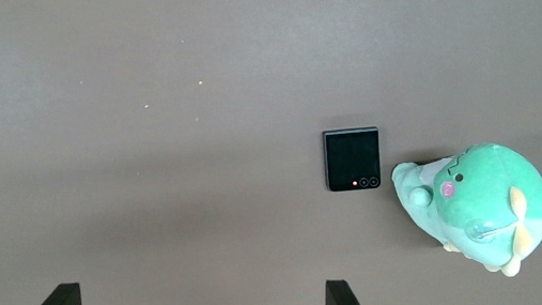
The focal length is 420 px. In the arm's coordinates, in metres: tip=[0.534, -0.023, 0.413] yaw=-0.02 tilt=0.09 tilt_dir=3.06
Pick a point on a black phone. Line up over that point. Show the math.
Black phone: pixel (351, 150)
Going straight down, the gripper lands at: (247, 148)
Gap right in the image: about 0.141 m
Gap up in the image: about -0.001 m
Image right, in the arm's axes = (cos(yaw), sin(yaw)) = (cos(-0.02), sin(-0.02)) = (1.000, -0.020)
Image up, in the arm's axes = (-sin(yaw), cos(yaw)) = (0.020, 1.000)
Move = gap right * image right + gap up * image up = 0.141 * (1.000, -0.020) + (-0.001) * (0.020, 1.000) = (0.141, -0.004) m
New position = tip + move = (0.534, -0.023) + (0.141, -0.004) = (0.675, -0.027) m
Length of the move = sqrt(0.141^2 + (-0.004)^2) = 0.141 m
Lined up to begin with (within 0.02 m)? 0.141 >= 0.02, so no
